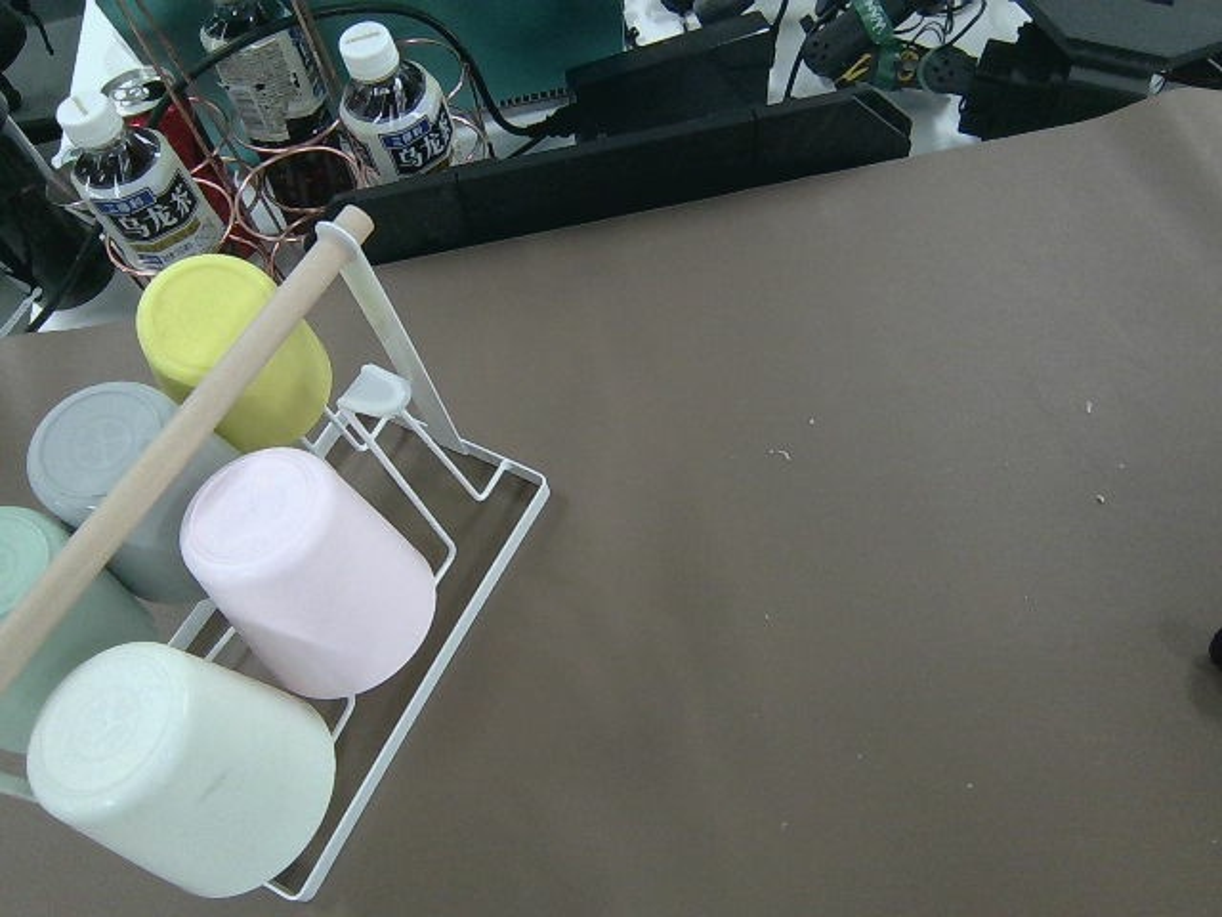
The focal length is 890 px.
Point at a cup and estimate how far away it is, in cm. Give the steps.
Location: (325, 591)
Edges: (212, 479), (400, 667)
Size in pixels = sqrt((400 - 212)^2 + (667 - 479)^2) = 266 px
Physical size ≈ 10.0 cm
Depth = focal length * physical size / size in pixels = 890 * 10.0 / 266 = 33.5 cm
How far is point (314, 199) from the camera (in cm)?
65.9
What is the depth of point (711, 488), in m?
0.47
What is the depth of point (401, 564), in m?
0.35
